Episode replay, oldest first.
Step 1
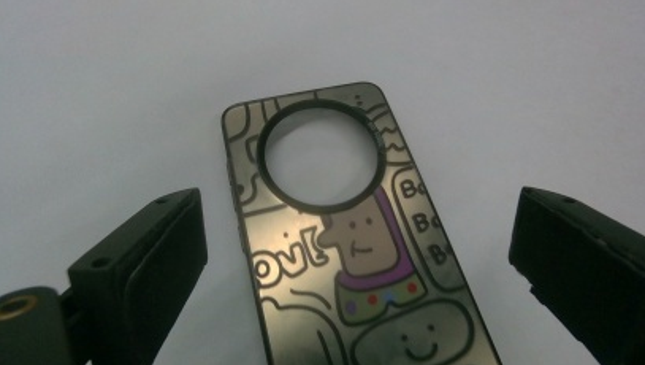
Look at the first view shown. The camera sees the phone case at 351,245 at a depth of 5.4 in.
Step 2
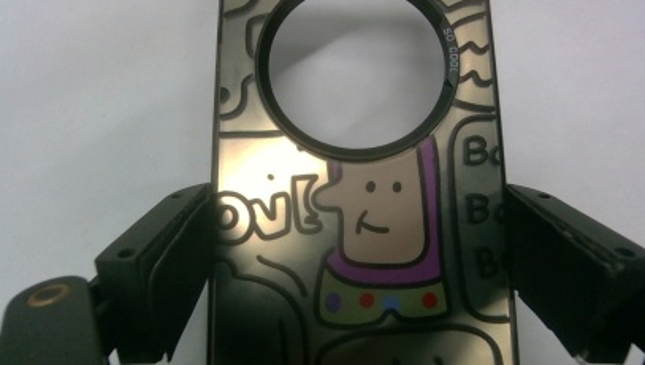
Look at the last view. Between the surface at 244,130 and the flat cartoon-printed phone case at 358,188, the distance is 1.2 in.
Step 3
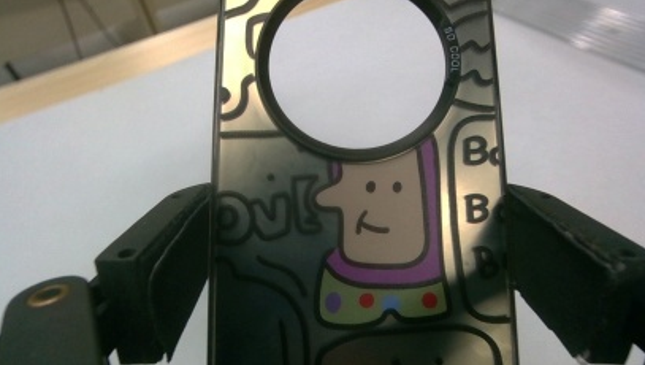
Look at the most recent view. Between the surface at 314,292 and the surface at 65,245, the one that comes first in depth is the surface at 314,292.
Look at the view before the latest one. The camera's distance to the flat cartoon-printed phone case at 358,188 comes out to 3.3 in.
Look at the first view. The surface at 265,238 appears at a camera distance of 5.3 in.
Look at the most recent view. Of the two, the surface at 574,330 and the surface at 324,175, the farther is the surface at 324,175.
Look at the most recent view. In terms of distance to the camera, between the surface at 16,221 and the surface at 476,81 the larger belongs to the surface at 16,221.
